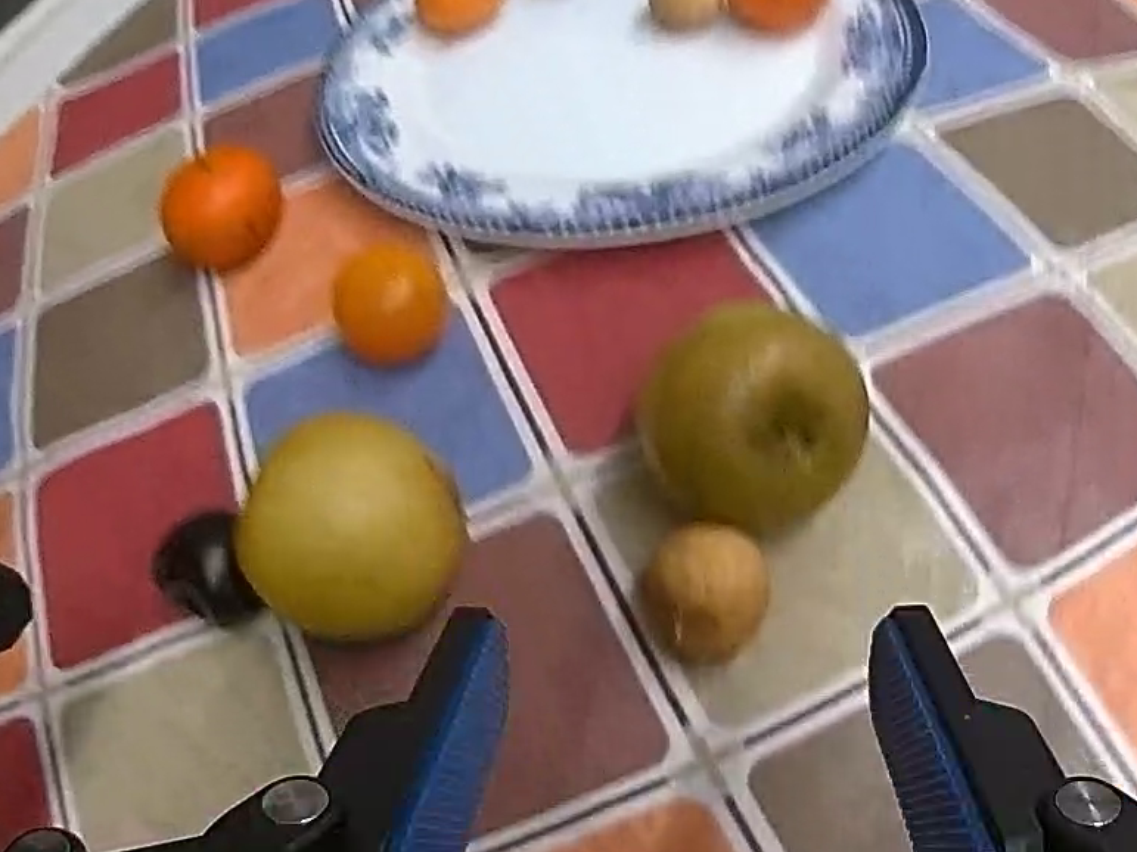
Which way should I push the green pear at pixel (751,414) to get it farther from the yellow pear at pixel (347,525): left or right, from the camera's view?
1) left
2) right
2) right
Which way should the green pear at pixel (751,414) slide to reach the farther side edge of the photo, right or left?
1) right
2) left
2) left
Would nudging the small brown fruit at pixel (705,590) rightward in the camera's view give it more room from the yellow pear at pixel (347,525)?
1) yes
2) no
1) yes
